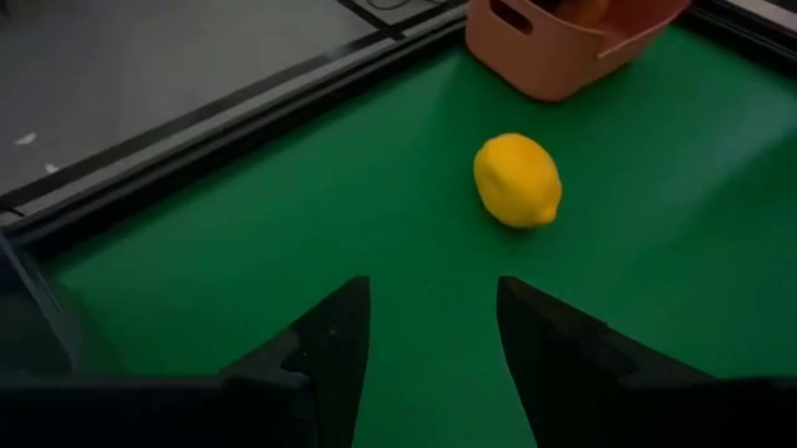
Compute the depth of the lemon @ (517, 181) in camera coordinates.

25.5 cm

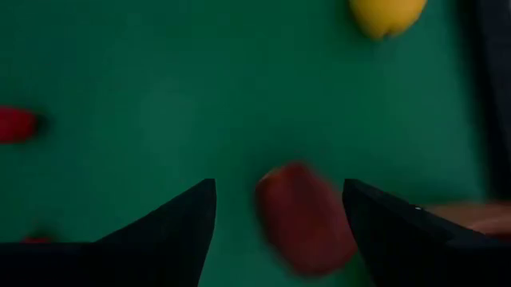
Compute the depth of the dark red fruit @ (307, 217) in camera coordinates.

17.1 cm

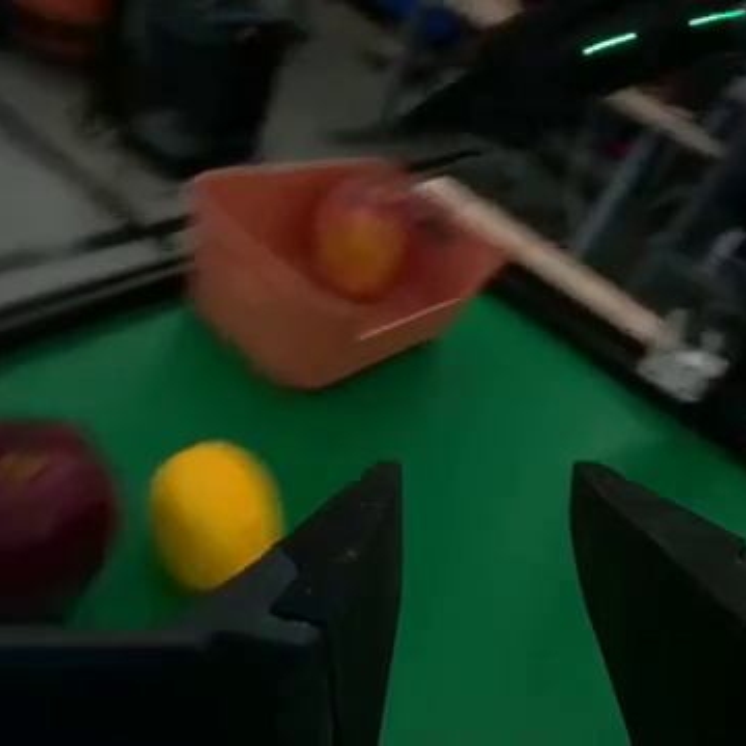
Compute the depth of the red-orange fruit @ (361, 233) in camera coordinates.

49.0 cm

